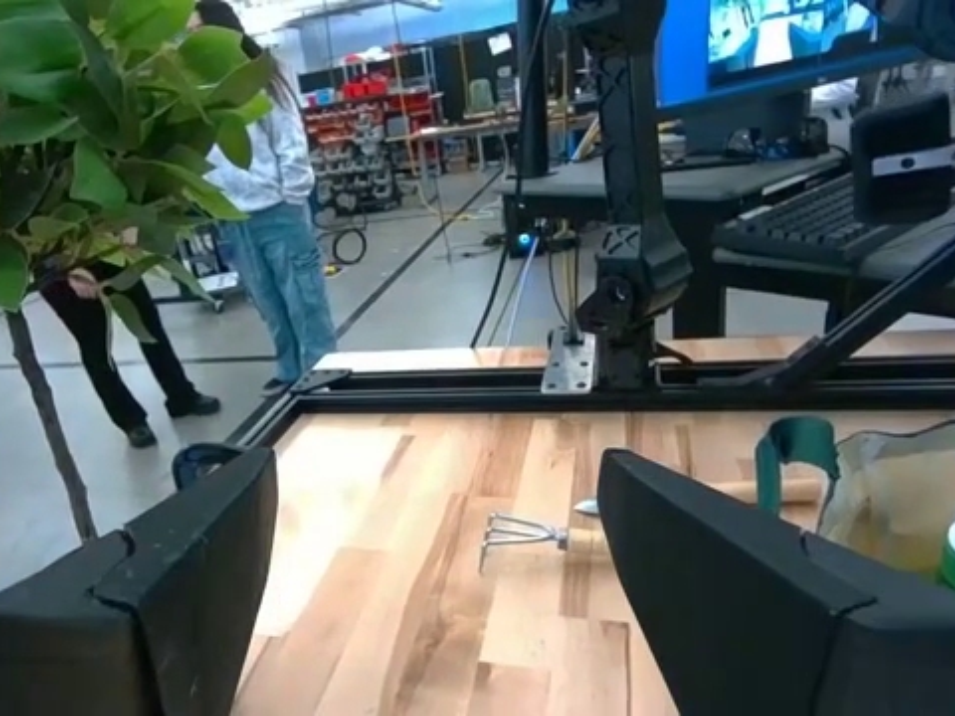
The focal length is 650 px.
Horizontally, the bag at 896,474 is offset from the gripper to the right.
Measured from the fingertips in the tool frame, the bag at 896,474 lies 224 mm right, 91 mm down and 161 mm forward.
